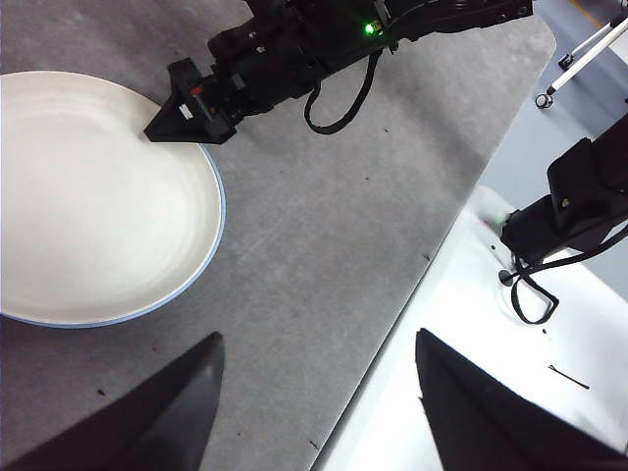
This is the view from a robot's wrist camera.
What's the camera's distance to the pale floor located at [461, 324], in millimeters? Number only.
449
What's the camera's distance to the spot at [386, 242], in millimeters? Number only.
454
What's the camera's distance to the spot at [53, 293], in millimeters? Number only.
306
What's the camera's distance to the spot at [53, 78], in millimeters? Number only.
327
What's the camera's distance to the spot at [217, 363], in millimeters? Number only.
115
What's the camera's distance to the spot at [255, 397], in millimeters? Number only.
340
